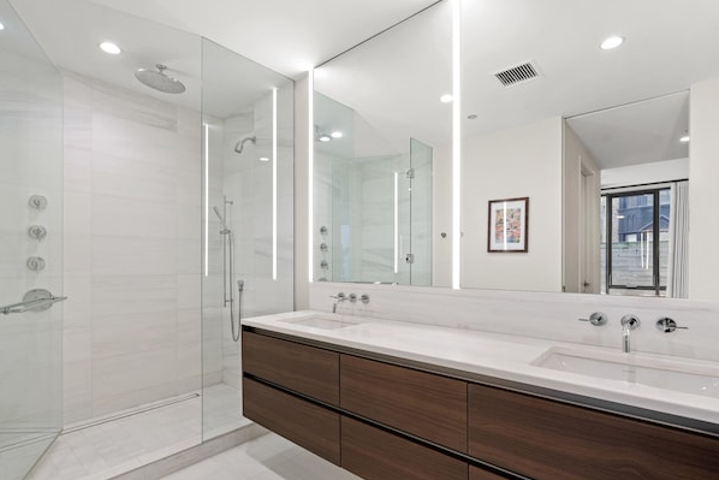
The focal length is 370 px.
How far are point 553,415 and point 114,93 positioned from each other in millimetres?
3461

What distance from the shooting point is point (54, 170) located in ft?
7.75

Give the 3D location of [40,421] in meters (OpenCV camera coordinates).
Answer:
(-1.91, 1.09, 2.15)

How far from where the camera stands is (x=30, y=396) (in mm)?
2072

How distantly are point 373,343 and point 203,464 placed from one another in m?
1.48

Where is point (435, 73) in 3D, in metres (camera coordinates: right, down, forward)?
(0.42, -0.92, 2.05)

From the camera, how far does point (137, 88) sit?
9.47 feet

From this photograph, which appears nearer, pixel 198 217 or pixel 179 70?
pixel 179 70

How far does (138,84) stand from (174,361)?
2.27m

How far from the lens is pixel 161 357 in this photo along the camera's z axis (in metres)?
3.03

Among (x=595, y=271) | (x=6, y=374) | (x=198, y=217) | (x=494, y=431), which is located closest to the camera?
(x=494, y=431)

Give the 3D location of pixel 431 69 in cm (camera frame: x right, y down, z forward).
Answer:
(40, -96, 208)

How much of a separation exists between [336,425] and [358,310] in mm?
782

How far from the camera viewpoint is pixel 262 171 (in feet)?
8.96

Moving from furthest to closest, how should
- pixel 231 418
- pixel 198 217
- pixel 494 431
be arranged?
pixel 198 217 → pixel 231 418 → pixel 494 431

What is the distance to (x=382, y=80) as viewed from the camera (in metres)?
2.34

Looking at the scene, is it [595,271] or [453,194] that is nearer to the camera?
[595,271]

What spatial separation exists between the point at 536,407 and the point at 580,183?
3.30 ft

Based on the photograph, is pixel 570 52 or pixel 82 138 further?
pixel 82 138

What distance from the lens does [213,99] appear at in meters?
2.57

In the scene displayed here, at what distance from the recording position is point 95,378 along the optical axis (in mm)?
2686

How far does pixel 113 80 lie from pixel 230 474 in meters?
2.86

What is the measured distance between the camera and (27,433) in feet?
6.53
